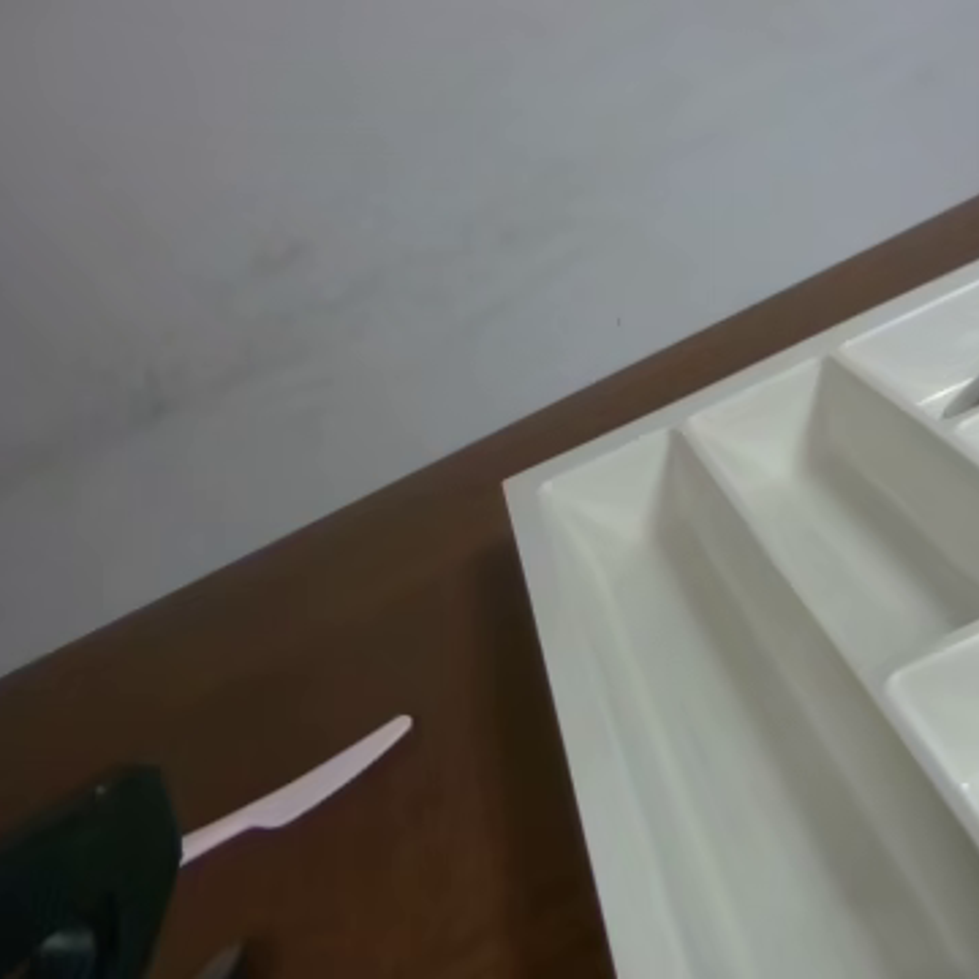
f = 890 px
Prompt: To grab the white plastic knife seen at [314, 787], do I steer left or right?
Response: Left.

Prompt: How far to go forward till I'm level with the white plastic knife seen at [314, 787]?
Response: 22.2 centimetres.

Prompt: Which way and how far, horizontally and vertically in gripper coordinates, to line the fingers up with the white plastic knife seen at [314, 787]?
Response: Left: 12.6 centimetres; down: 21.7 centimetres.

